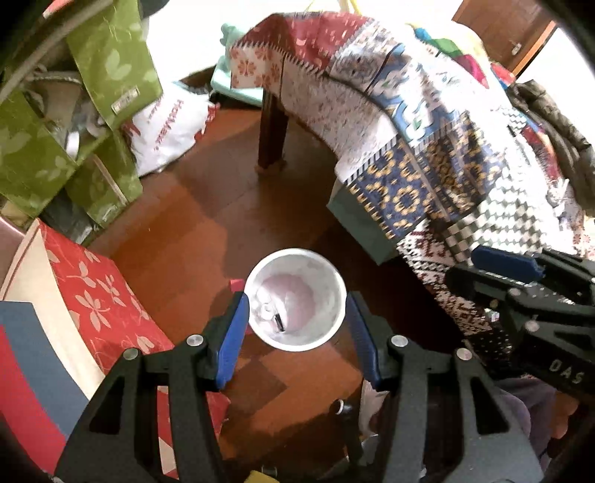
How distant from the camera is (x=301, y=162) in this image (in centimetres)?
72.3

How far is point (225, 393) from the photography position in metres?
0.47

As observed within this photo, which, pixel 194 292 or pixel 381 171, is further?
pixel 194 292

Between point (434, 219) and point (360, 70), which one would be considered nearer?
point (360, 70)

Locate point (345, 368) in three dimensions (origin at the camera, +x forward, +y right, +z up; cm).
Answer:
(54.0, 12.8, -34.8)

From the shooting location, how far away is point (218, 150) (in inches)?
26.90

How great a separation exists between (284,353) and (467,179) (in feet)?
1.78

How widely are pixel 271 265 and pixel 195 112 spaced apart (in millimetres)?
545

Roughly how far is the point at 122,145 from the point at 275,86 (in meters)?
0.45

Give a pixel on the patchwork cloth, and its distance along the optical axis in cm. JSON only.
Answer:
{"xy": [427, 156], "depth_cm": 26.7}

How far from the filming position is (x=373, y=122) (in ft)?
0.80

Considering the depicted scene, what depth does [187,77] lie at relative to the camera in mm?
706

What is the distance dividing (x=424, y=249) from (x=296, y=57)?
36.6cm

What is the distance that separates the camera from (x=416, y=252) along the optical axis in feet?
1.06

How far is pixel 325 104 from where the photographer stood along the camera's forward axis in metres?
0.32

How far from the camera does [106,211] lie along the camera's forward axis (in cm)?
49.0

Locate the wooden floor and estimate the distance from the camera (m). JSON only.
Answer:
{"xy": [208, 207], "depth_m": 0.617}

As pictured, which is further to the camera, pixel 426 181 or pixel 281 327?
pixel 281 327

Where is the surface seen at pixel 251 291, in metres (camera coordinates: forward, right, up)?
(0.400, -0.083, -0.093)
